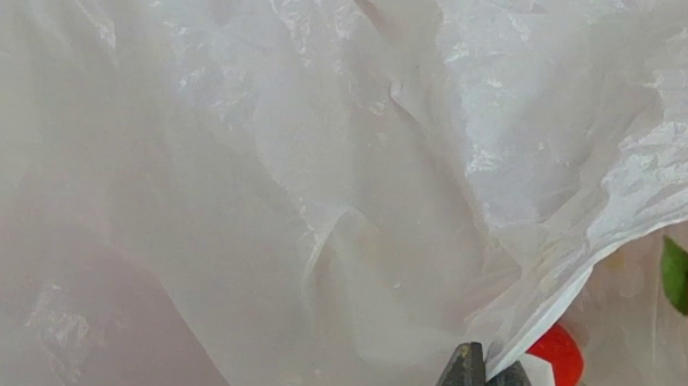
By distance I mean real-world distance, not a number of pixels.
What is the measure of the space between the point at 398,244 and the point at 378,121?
0.109 ft

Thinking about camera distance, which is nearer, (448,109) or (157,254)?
(448,109)

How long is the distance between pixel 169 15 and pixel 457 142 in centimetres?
8.3

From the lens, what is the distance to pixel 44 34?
0.216 metres

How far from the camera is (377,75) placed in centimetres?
19.5

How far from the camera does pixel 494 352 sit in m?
0.133

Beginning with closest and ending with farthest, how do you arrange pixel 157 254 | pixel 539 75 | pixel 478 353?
pixel 478 353
pixel 539 75
pixel 157 254

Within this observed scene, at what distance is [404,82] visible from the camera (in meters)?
0.190

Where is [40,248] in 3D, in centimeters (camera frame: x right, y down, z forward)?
(-8.0, 1.6, 21.7)

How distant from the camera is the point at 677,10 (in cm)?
17.1

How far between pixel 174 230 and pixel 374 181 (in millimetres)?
54

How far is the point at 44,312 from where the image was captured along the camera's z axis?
0.712 feet

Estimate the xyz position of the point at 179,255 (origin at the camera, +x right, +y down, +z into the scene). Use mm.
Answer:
(-41, 17, 202)

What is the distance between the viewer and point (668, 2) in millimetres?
173

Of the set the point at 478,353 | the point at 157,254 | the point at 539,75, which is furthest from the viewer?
the point at 157,254

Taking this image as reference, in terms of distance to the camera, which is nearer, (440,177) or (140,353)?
(440,177)

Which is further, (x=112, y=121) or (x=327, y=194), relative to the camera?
(x=112, y=121)

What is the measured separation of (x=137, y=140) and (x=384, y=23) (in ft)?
0.234

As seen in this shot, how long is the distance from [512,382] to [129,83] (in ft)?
0.447

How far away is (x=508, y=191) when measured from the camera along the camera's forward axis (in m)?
0.167

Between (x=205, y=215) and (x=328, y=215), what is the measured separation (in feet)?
0.108

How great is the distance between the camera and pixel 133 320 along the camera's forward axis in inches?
8.36

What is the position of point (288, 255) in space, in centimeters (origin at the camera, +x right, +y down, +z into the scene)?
(-1.3, 1.6, 18.8)
